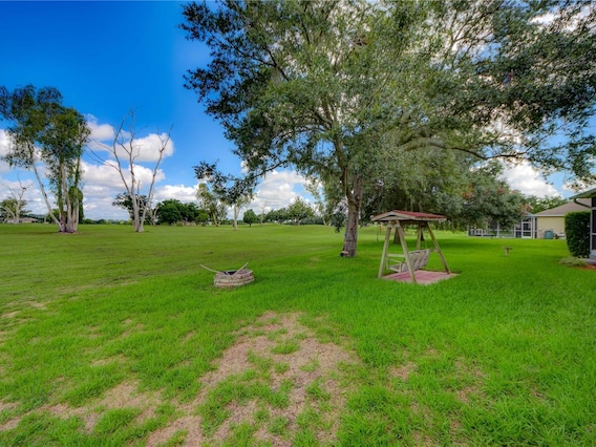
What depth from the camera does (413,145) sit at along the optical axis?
10116 mm

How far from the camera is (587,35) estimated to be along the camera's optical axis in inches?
230

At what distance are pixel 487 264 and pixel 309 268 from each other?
6738mm

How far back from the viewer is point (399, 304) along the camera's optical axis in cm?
478

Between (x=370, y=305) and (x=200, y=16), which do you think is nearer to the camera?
(x=370, y=305)

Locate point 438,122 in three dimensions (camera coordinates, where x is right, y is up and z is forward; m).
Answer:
(4.24, 3.05, 7.31)

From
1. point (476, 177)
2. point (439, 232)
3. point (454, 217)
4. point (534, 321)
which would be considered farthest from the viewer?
point (439, 232)

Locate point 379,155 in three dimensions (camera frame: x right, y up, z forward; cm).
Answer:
(232, 192, 692)

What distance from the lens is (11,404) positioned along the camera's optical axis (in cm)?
246

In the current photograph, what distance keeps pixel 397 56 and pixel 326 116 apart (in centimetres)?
270

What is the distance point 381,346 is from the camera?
10.4 ft

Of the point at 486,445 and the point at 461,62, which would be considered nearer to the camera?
the point at 486,445

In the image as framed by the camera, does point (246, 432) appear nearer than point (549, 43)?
Yes

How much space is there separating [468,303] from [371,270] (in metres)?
3.74

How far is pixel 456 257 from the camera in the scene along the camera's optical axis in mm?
11538

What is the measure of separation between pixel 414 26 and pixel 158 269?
38.4 ft

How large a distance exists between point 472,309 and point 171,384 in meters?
4.80

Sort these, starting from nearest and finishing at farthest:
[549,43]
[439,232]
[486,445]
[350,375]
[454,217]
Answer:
[486,445], [350,375], [549,43], [454,217], [439,232]

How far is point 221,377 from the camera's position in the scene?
2748 millimetres

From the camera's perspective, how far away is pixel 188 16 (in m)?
7.73

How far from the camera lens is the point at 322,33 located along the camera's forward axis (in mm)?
8314

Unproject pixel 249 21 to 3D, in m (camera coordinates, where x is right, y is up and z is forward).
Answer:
(-1.53, 6.42, 7.89)

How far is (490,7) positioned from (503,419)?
10.1 metres
